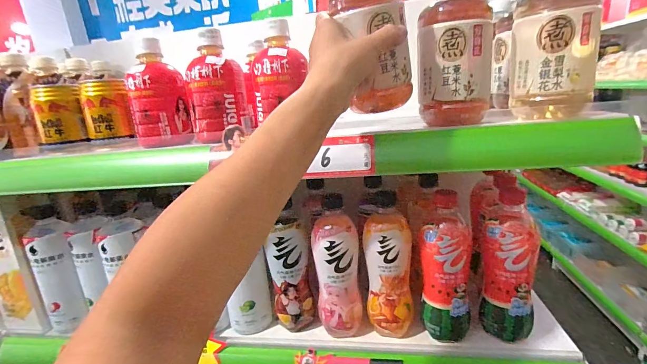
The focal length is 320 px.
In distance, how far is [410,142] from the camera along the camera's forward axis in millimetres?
351

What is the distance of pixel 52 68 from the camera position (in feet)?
1.923

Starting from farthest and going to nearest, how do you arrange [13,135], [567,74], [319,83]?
[13,135] > [567,74] > [319,83]

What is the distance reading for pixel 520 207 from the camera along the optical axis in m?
0.412

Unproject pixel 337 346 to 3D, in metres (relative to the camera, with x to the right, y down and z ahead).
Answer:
(0.020, 0.239, 0.468)

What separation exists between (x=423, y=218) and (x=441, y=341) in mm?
178

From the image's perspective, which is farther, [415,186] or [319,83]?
[415,186]

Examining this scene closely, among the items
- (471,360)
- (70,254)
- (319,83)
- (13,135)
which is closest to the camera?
(319,83)

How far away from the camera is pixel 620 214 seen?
204.7 cm

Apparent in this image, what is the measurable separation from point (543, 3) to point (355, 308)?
16.86 inches

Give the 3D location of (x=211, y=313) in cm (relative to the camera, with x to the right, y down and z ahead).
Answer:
(-7.9, 9.2, 22.6)

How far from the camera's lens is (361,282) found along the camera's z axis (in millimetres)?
480

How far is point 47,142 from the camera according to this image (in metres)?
0.448

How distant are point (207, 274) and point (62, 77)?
0.619 meters

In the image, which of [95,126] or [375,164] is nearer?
[375,164]

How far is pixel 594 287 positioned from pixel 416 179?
2518 mm

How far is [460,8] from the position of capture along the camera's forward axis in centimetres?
32.8

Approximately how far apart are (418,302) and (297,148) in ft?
1.134

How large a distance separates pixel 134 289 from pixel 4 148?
465mm

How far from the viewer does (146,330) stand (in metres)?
0.191

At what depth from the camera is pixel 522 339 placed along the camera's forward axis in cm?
43.8

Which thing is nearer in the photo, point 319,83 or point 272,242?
point 319,83

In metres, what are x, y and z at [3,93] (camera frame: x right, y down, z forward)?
(-0.460, -0.127, 0.463)
